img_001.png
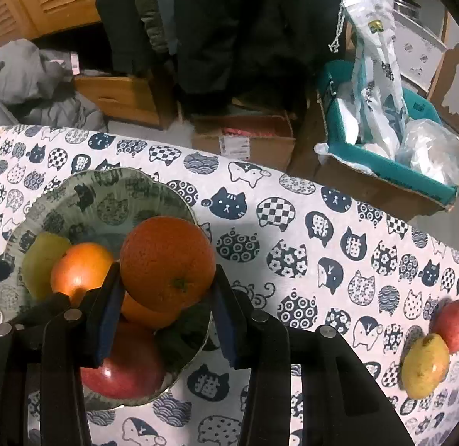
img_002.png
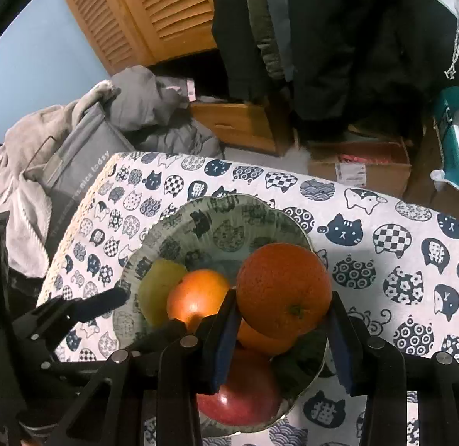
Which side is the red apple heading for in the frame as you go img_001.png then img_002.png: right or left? right
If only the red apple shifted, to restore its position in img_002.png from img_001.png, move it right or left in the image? right
